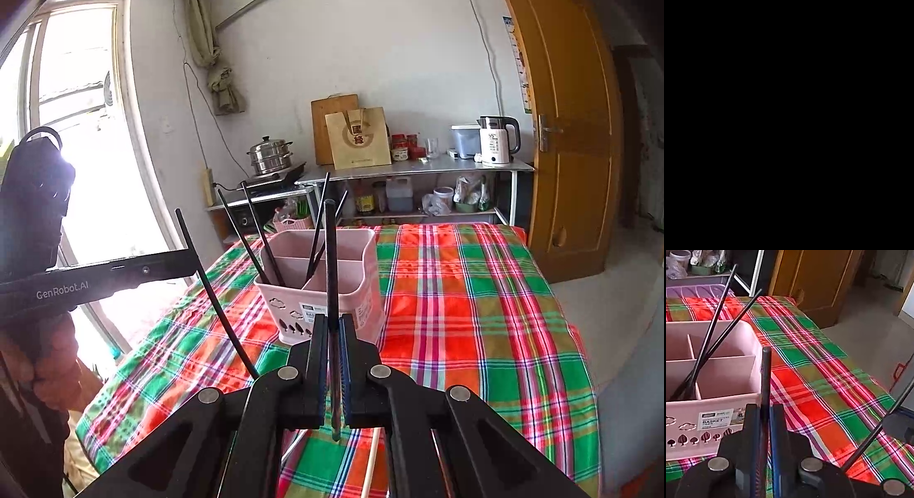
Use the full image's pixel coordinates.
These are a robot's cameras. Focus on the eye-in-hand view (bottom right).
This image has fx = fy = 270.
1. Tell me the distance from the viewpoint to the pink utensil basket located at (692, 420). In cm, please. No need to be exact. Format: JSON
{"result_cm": 27}
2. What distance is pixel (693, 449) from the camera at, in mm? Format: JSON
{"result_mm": 307}
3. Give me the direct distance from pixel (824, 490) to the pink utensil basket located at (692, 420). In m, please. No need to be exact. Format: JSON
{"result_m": 0.23}
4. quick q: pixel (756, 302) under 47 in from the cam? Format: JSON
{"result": true}
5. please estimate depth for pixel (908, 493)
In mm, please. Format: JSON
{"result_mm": 70}
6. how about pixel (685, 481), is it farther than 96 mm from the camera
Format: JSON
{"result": false}
